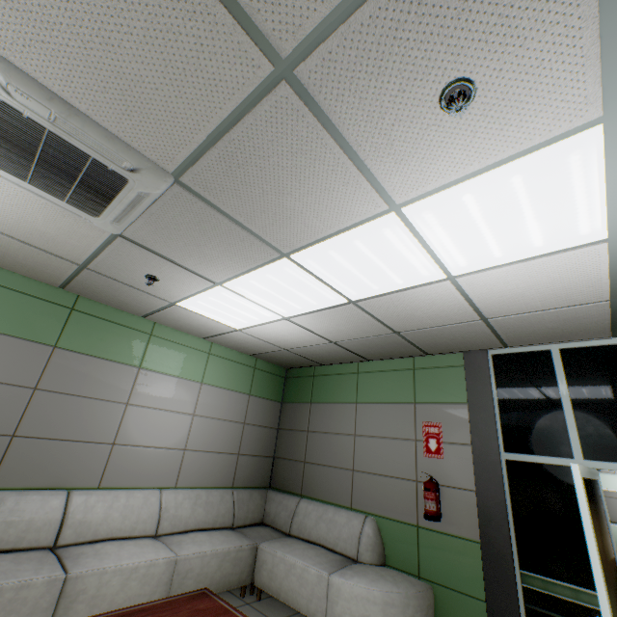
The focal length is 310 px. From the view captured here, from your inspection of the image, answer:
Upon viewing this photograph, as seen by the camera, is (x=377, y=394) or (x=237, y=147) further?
(x=377, y=394)

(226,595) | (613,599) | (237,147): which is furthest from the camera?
(226,595)

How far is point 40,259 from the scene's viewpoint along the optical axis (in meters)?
3.18

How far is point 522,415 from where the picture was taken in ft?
11.9

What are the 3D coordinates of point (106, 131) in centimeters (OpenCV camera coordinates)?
(-110, -96, 168)

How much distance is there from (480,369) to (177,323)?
168 inches

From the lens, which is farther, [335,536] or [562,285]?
[335,536]

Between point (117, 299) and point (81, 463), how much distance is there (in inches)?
78.7

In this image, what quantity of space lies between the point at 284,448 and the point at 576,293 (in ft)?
16.3

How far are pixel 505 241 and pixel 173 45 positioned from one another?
7.15 feet

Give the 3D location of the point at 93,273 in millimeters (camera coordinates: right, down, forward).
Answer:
(-2324, -380, 3328)

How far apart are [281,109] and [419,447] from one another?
14.0ft

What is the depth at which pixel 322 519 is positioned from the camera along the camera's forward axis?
4457 millimetres

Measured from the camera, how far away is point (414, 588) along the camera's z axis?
335 centimetres

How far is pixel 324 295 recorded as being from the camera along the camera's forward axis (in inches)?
125

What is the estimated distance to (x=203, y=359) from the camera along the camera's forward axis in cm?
512

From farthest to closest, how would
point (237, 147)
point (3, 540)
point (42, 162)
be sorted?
point (3, 540), point (42, 162), point (237, 147)

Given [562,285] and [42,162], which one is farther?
[562,285]

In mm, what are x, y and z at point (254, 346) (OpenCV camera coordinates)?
(-922, 645, 5223)

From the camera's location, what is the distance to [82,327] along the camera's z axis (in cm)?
395

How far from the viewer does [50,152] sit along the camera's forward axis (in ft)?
5.87

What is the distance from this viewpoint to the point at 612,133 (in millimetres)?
1399

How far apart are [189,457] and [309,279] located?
355 centimetres
